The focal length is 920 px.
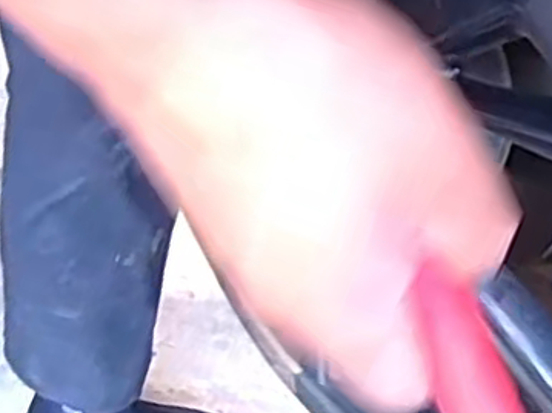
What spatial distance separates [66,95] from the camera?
20.53 inches

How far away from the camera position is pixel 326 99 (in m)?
0.205

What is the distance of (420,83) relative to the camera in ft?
0.687

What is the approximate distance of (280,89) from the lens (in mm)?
204

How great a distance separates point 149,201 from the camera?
592mm

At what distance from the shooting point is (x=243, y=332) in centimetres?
92.1

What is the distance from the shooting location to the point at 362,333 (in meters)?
0.230

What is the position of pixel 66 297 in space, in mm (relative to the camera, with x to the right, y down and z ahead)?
(-147, 64, 631)

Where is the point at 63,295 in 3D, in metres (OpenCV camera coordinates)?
(-0.148, 0.062, 0.629)

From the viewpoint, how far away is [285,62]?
0.203m

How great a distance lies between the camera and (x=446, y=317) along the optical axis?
24.8 centimetres

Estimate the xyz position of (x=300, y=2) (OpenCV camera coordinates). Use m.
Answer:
(0.005, -0.045, 0.205)
